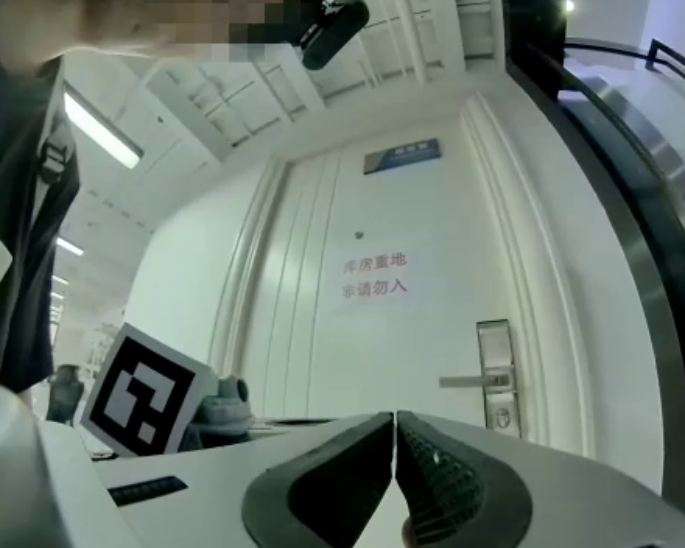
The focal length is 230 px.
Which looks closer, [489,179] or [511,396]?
[511,396]

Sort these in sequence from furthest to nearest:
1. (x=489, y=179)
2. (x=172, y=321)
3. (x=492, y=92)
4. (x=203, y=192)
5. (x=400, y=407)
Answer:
(x=203, y=192) → (x=172, y=321) → (x=492, y=92) → (x=489, y=179) → (x=400, y=407)

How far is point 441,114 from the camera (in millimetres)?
715

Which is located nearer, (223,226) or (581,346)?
(581,346)

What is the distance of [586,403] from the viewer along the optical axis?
0.216 meters

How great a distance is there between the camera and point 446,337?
0.421 m

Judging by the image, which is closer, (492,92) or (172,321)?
(492,92)

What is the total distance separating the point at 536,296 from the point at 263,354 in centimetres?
65.9

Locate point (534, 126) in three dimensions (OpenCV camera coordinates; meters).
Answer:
(0.563, -0.477, 0.521)

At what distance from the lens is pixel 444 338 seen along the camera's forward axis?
0.421 m

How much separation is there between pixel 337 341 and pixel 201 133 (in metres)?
1.597

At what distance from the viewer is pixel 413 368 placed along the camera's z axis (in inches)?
16.69

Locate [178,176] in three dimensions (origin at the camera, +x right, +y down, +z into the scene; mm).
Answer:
(-1348, -799, 1733)

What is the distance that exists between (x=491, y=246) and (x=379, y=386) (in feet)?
1.283

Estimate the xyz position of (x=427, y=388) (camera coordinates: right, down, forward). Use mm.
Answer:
(157, 218, 395)

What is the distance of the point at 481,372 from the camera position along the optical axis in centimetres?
35.9

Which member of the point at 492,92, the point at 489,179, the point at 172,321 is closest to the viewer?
the point at 489,179

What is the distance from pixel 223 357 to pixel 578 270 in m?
0.904

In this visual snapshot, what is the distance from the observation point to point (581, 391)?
0.228 meters

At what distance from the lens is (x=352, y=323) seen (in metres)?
0.531

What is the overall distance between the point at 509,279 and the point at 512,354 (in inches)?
5.93

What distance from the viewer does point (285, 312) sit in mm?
641

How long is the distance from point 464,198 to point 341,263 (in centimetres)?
36.3
